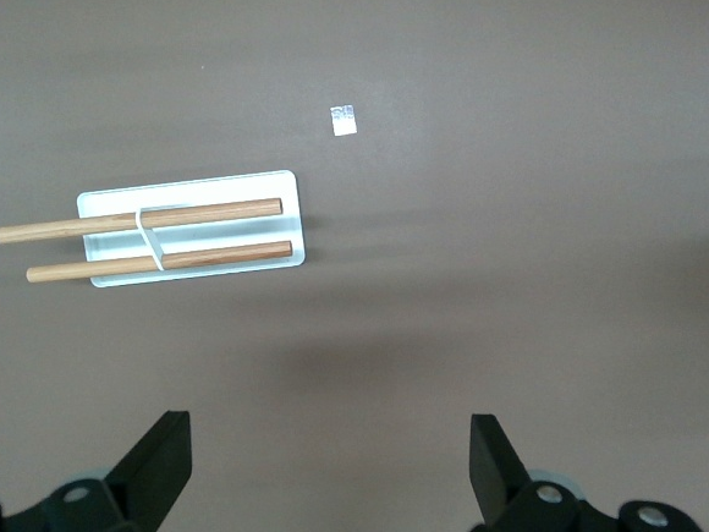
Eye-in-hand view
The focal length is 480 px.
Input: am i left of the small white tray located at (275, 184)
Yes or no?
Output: No
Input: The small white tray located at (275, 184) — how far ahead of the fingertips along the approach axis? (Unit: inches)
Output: Estimated 14.5 in.
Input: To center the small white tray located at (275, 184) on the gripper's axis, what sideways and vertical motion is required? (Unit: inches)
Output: It's 3.4 in left and 3.8 in up in the gripper's frame.
